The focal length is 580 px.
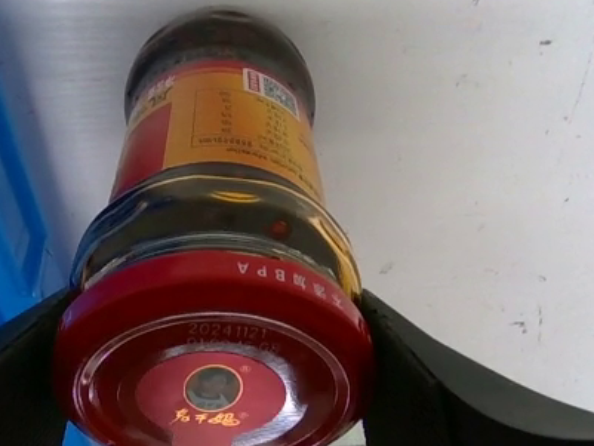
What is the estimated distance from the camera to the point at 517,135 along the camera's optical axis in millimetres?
255

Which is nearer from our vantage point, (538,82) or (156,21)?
(156,21)

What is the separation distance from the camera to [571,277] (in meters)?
0.323

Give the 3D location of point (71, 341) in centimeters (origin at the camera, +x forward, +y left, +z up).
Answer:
(10.3, 4.1, -2.2)

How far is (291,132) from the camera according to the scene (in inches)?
6.26

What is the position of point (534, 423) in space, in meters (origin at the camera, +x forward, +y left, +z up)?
(0.069, -0.027, -0.023)

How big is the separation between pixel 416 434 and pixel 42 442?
7.3 cm

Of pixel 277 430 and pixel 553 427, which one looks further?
pixel 277 430

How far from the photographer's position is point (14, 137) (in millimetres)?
192

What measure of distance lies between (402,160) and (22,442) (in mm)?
193

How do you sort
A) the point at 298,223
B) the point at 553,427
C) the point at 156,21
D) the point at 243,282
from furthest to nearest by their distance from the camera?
the point at 156,21 → the point at 298,223 → the point at 243,282 → the point at 553,427

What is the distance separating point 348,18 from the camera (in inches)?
8.25

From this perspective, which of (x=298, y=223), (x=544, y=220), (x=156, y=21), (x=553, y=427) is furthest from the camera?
(x=544, y=220)

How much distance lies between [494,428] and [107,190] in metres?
0.205

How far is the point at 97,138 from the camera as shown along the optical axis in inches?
8.86

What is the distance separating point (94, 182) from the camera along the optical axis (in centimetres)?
23.8

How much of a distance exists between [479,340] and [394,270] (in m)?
0.089

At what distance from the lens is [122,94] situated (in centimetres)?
21.4

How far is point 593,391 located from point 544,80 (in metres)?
0.263

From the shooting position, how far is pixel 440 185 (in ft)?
0.876

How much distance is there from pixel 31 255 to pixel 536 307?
269mm

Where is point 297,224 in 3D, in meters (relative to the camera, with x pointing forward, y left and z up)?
(0.121, 0.000, 0.000)

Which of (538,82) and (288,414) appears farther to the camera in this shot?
(538,82)
